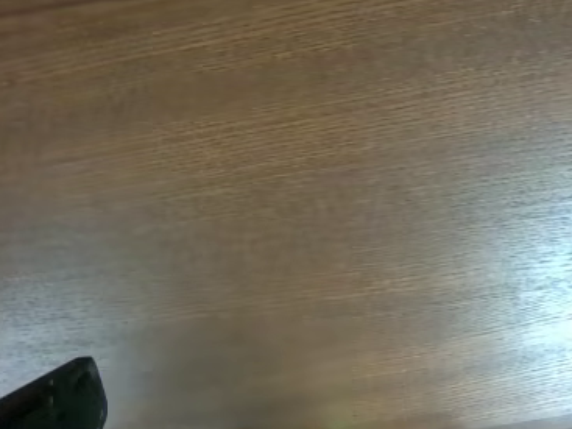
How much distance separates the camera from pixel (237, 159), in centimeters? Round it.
Roughly 28 cm from the viewpoint.
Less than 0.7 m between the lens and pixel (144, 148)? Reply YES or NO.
YES.
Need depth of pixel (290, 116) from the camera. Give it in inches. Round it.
Depth: 10 in.
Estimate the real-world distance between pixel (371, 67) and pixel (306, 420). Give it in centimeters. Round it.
Approximately 23 cm.
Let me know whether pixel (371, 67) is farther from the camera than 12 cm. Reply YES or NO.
YES.
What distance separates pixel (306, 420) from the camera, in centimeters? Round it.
Looks like 33 cm.
